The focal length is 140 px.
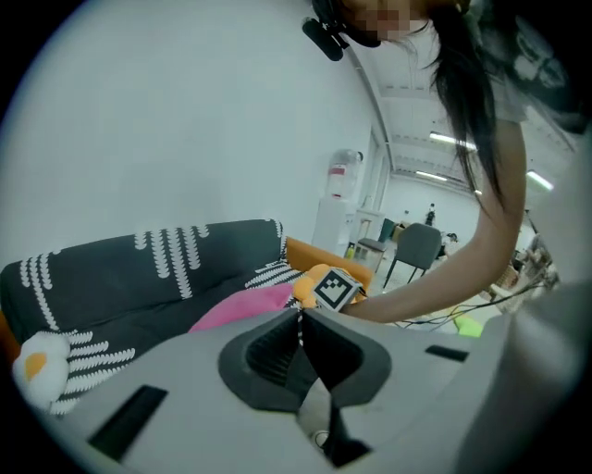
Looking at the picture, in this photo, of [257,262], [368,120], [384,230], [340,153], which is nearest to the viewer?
[257,262]

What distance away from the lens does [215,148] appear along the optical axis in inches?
20.39

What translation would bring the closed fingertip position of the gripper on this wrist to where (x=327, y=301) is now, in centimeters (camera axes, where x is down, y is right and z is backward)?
(5.7, 4.6, -12.0)

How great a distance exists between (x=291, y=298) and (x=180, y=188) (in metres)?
0.683

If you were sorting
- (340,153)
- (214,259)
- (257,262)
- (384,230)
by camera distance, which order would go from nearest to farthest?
(214,259)
(257,262)
(340,153)
(384,230)

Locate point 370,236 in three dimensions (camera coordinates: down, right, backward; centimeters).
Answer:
(-3.2, 117.2, -208.6)

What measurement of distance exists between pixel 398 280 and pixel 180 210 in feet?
7.559

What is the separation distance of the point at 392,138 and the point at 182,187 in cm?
454.0

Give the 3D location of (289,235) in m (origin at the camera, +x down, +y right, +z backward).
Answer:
(-0.024, -0.059, -1.133)

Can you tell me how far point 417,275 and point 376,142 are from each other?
3285 millimetres

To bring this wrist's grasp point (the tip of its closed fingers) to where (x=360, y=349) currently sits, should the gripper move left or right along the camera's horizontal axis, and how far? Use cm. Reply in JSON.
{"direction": "right", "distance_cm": 2.0}

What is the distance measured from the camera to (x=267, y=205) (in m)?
0.867

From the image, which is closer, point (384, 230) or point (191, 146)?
point (191, 146)

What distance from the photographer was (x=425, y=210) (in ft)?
12.712

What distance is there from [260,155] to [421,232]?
1.425m

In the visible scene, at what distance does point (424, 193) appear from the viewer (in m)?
3.822

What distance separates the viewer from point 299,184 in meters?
1.025

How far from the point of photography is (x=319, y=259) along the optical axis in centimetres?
78.4

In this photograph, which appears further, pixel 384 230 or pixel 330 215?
pixel 384 230

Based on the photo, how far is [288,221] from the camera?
1064mm

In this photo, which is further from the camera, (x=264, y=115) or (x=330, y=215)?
(x=330, y=215)

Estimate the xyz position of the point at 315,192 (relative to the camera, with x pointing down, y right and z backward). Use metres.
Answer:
(-0.422, 0.169, -1.222)

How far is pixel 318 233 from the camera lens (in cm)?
138.9

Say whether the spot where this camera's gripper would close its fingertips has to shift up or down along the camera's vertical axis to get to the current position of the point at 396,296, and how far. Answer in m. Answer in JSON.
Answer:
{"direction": "down", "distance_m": 0.047}

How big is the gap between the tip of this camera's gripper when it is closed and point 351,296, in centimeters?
15.2

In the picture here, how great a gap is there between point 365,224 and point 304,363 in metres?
1.747

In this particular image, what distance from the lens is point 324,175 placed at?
124.2 centimetres
